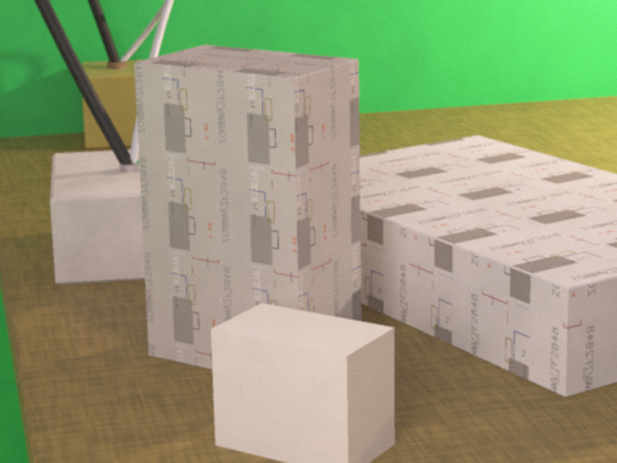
**Question:** Of the spot at (193, 124) and the spot at (297, 13), which sits deeper in the scene?
**Answer:** The spot at (297, 13) is more distant.

**Question:** camera to the spot at (435, 136) distance pls
Roughly is fine.
**Answer:** I'd say 136 centimetres.

**Question:** Find the depth of the block @ (303, 386). Roughly is fine.
**Answer:** Its depth is about 71 centimetres.

**Question:** how far apart the block @ (303, 386) and the box @ (246, 190)
Roughly is fine.
**Answer:** It comes to 13 centimetres.

**Question:** Now determine: the spot at (49, 135) or the spot at (132, 390), which is farther from the camera?
**Answer:** I think the spot at (49, 135).

**Question:** Measure the straight-line distance from the spot at (297, 13) to the spot at (132, 390). Roughly is fine.
**Answer:** Straight line: 67 centimetres.

